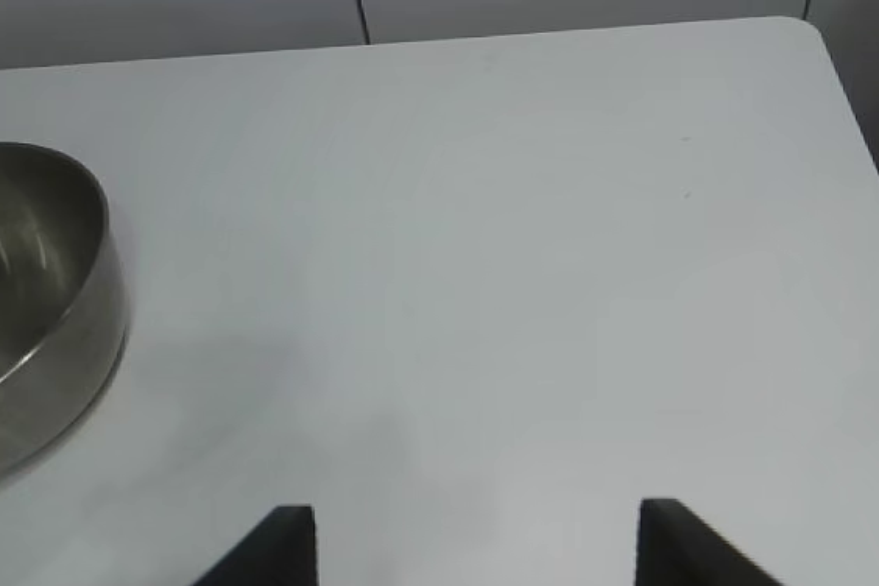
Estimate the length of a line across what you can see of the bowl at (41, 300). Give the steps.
True span ≈ 15.3 cm
Edges: (41, 148), (41, 448)
Span in the image = 448 - 148 = 300 px
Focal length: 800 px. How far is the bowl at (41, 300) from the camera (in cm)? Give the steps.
Depth = focal length * true span / span in the image = 800 * 15.3 / 300 = 40.8 cm
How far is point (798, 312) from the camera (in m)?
0.415
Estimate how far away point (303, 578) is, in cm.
11.1
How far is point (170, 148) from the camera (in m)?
0.538
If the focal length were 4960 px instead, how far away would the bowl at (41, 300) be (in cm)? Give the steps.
Depth = focal length * true span / span in the image = 4960 * 15.3 / 300 = 253.0 cm
